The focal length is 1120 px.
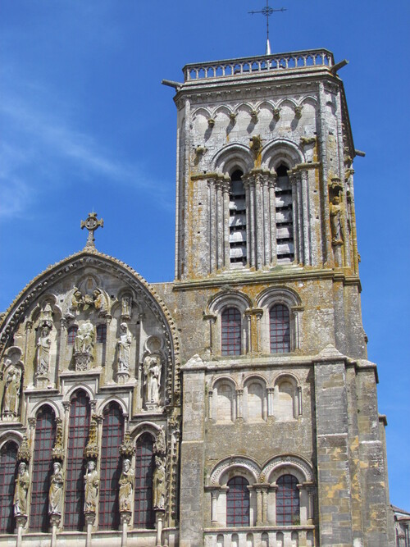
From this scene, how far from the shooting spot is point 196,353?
1345 inches

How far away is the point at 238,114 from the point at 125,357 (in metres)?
9.41

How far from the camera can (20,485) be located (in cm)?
3356

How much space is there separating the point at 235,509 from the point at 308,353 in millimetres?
5097

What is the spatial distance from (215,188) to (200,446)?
916cm

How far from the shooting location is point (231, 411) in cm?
3312

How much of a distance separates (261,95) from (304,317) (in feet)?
28.1

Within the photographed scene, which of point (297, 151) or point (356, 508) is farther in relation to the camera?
point (297, 151)

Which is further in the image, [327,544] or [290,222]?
[290,222]

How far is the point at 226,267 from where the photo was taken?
35.9 m

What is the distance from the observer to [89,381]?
1366 inches

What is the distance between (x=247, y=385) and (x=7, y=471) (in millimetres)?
7849

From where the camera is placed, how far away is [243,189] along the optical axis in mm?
37344

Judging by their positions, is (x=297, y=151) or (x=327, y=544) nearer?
(x=327, y=544)

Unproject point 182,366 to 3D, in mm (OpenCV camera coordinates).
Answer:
(-677, 2805, 33656)

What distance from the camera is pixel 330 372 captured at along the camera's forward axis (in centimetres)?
3262

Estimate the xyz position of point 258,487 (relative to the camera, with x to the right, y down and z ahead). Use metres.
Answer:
(1.52, 6.05, 31.72)

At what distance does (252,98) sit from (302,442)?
12.5 meters

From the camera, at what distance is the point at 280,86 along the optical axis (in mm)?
38062

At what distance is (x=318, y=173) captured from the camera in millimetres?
36531

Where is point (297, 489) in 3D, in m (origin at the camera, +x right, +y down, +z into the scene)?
(2.60, 6.08, 31.62)
